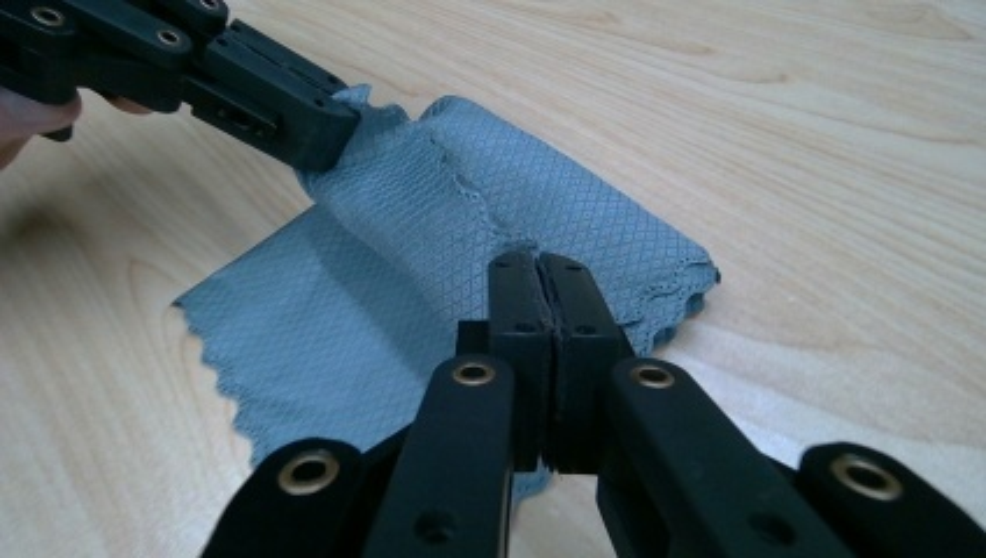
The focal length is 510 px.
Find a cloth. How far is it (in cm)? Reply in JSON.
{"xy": [324, 319], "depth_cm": 16.3}
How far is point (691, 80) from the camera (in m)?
0.21
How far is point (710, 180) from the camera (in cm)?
17.7
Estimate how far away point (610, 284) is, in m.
0.12
